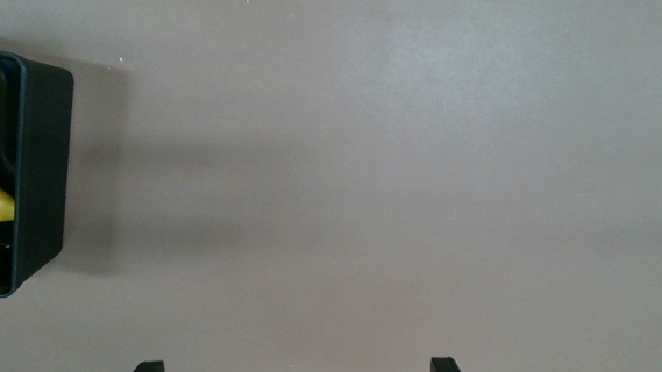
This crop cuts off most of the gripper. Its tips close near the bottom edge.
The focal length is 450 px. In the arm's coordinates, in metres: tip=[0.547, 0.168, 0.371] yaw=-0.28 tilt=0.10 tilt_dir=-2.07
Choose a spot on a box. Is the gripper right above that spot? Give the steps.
Box: pixel (27, 94)
Going straight down, the gripper lands at: (323, 187)
Gap right in the picture ≈ -0.268 m
Gap up in the picture ≈ 0.108 m
Picture right, in the arm's axes = (cos(yaw), sin(yaw)) = (cos(-0.28), sin(-0.28)) = (0.961, -0.276)
Picture up, in the arm's axes = (-sin(yaw), cos(yaw)) = (0.276, 0.961)
Move = gap right * picture right + gap up * picture up = -0.268 * (0.961, -0.276) + 0.108 * (0.276, 0.961) = (-0.228, 0.178) m
Goal = tip + move = (0.547, 0.168) + (-0.228, 0.178) = (0.319, 0.346) m
Distance to move = sqrt((-0.228)^2 + 0.178^2) = 0.289 m
Lined up (within 0.02 m)? 0.289 >= 0.02, so no
